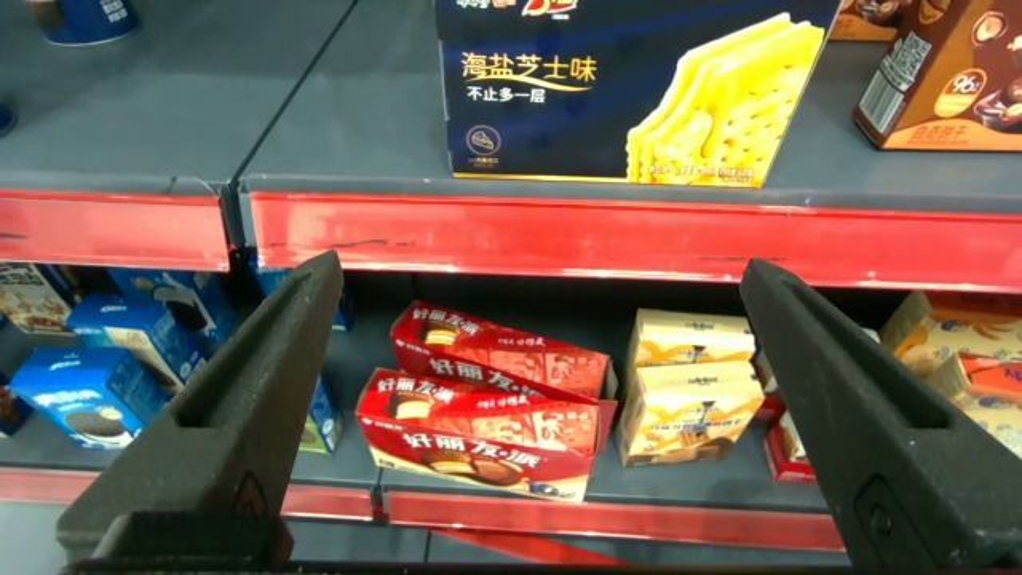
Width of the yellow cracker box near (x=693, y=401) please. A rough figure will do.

134 mm.

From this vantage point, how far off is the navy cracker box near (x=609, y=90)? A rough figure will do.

232 mm.

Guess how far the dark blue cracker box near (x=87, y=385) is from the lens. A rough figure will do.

514 mm.

